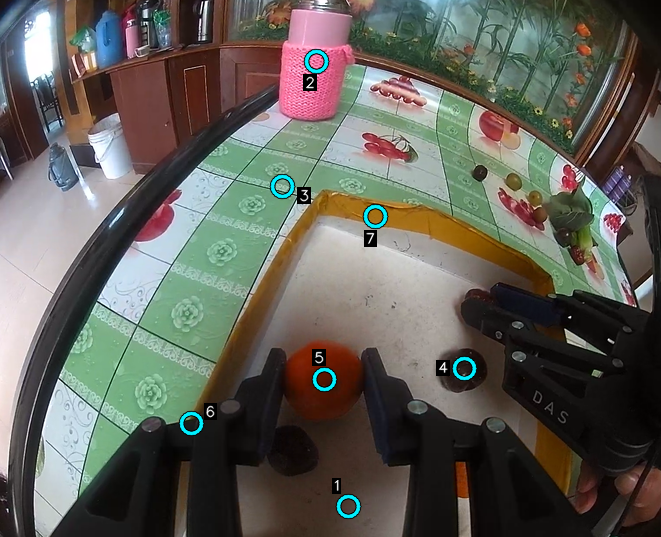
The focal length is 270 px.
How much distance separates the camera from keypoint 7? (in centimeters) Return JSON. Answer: {"answer_cm": 17.0}
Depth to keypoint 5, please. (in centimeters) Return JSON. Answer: {"answer_cm": 9.4}
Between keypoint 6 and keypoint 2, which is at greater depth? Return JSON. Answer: {"answer": "keypoint 2"}
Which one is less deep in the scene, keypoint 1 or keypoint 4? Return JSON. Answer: {"answer": "keypoint 1"}
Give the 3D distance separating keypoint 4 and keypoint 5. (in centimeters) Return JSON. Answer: {"answer_cm": 8.3}
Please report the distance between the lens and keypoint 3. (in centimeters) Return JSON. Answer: {"answer_cm": 21.0}
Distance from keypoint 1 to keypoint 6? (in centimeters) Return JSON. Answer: {"answer_cm": 9.0}
